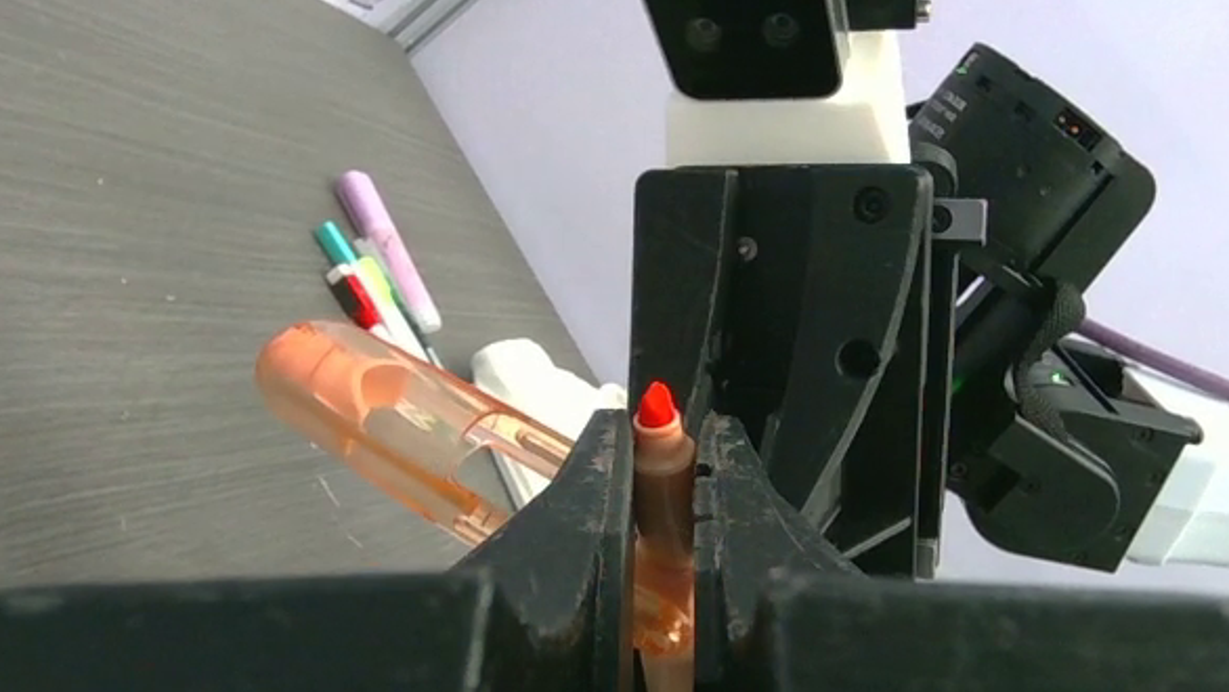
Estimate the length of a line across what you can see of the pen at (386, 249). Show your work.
Real size ≈ 11.9 cm
Edges: (348, 173), (428, 333)
Size in pixels = √((428 − 348)² + (333 − 173)²) = 179 px
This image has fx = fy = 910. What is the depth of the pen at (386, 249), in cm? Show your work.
Distance from the camera = focal length × real size / size in pixels = 910 × 11.9 / 179 = 60.5 cm
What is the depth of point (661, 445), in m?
0.125
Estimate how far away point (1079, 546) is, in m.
0.279
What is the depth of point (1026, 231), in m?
0.258
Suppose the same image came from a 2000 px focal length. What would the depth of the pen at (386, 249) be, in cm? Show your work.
Distance from the camera = focal length × real size / size in pixels = 2000 × 11.9 / 179 = 133.0 cm
